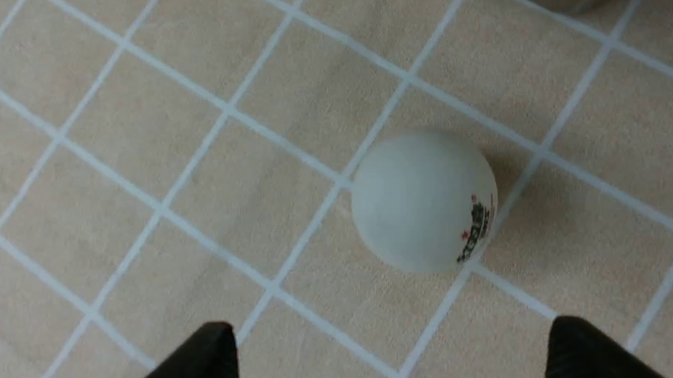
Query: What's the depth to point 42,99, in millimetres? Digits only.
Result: 244
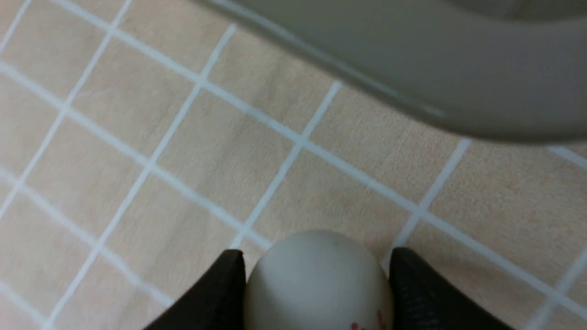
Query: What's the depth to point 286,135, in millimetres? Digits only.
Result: 151
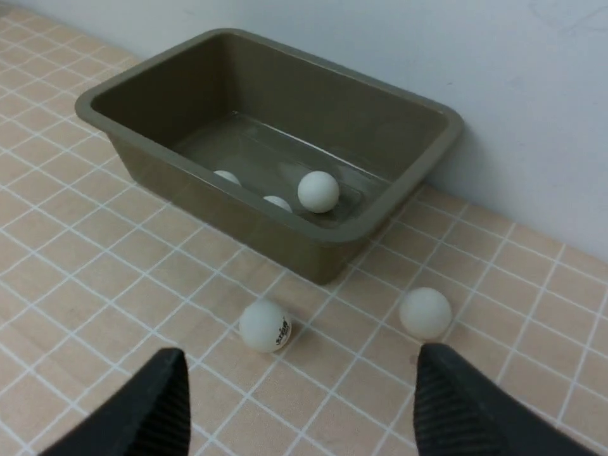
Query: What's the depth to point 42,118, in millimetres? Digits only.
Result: 652
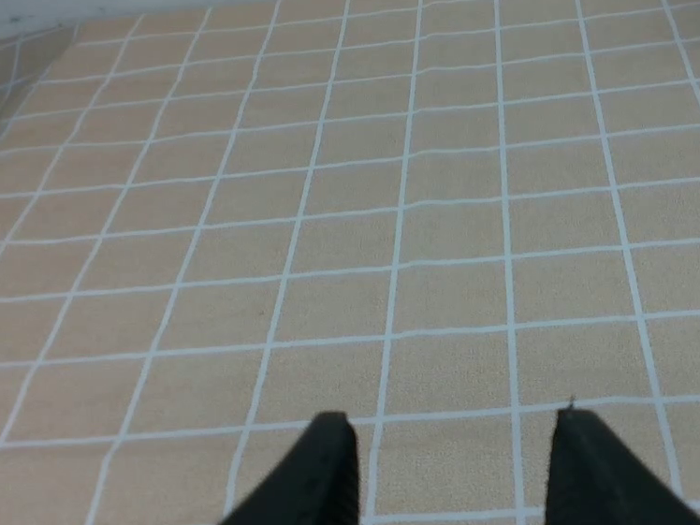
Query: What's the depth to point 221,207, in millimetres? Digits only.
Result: 412
